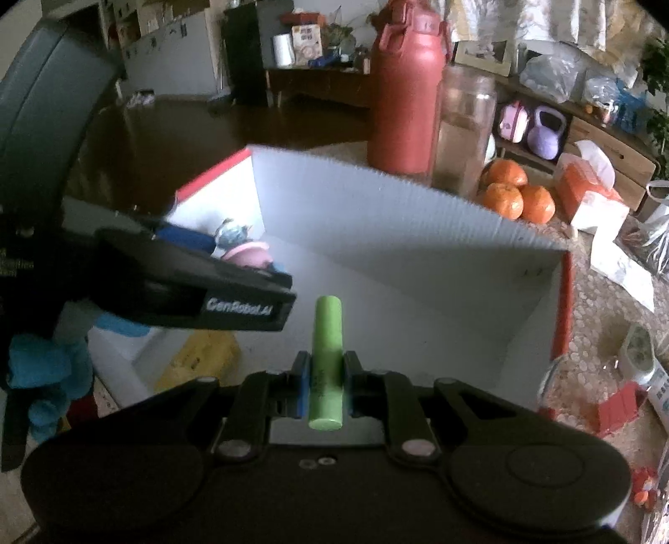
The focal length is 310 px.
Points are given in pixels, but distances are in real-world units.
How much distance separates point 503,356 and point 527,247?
0.323 feet

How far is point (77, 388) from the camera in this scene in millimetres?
97

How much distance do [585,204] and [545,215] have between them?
0.07m

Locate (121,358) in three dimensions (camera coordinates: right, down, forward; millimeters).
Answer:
(-185, 65, 230)

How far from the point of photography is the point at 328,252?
30.0 cm

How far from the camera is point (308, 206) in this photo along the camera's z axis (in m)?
0.28

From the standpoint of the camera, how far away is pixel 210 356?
0.688ft

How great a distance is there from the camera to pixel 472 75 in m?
0.23

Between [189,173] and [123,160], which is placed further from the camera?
[123,160]

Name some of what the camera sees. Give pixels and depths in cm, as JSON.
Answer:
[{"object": "box", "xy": [397, 218], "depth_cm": 22.9}, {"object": "green cylinder", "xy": [327, 360], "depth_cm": 12.6}]

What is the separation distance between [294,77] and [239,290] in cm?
223.4

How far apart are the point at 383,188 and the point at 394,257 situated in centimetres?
6.2

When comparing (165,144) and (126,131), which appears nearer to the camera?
(165,144)

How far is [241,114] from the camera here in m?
2.11

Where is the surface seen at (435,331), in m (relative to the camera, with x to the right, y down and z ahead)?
(0.090, 0.038, 0.248)

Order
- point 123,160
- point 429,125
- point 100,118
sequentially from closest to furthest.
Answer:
1. point 429,125
2. point 123,160
3. point 100,118

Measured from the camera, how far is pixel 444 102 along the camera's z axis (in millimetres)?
264

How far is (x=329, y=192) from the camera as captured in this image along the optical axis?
251mm
